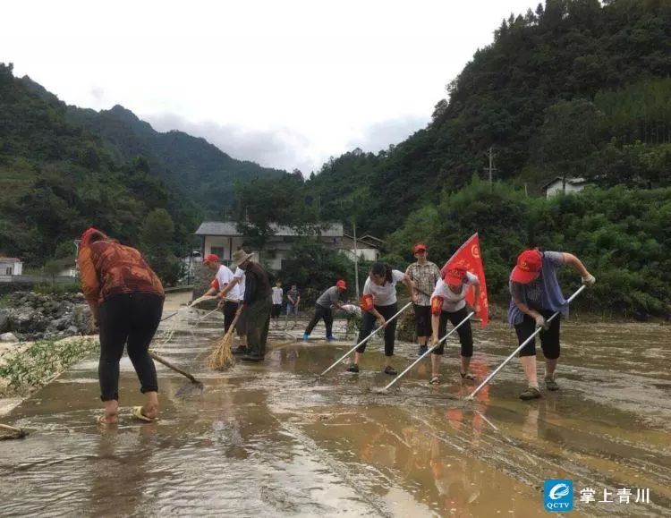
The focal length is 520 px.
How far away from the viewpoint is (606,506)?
2404 mm

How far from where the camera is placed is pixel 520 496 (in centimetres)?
249

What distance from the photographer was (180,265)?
52500 millimetres

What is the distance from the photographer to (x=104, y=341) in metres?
3.77

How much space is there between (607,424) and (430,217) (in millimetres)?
28757

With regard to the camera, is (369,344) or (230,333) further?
(369,344)

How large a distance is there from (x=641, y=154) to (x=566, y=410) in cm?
4032

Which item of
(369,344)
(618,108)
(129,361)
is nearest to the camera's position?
(129,361)

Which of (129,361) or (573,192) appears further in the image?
(573,192)

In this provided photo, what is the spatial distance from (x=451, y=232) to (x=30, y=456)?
90.3 feet

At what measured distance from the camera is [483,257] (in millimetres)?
27125

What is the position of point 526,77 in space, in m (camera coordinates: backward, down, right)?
(-67.00, -23.48, 24.70)

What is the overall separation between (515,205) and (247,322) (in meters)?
24.9

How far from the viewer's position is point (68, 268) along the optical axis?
154ft

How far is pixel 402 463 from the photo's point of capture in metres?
2.98

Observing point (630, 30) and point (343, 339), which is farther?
point (630, 30)

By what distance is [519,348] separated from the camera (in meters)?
5.09

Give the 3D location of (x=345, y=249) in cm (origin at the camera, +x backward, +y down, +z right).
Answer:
(-4016, -76, 80)

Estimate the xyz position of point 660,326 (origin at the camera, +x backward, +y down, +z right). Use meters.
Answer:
(-19.39, 2.54, 12.17)

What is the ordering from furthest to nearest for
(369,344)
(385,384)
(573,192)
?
(573,192), (369,344), (385,384)

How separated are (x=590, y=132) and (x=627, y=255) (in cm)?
2349

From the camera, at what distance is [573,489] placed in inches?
101

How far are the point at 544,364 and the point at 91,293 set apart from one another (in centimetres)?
604
